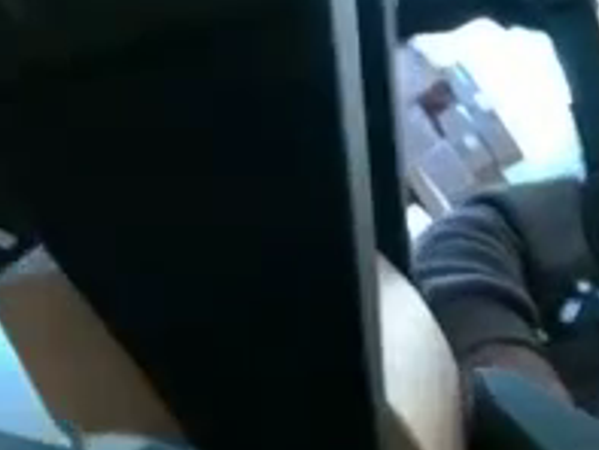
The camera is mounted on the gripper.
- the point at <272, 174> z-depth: 7 cm
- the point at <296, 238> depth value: 7 cm
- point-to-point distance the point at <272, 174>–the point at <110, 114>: 1 cm
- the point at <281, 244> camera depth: 7 cm
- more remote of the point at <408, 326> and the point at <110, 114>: The point at <408, 326>
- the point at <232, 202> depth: 7 cm
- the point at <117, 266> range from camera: 7 cm
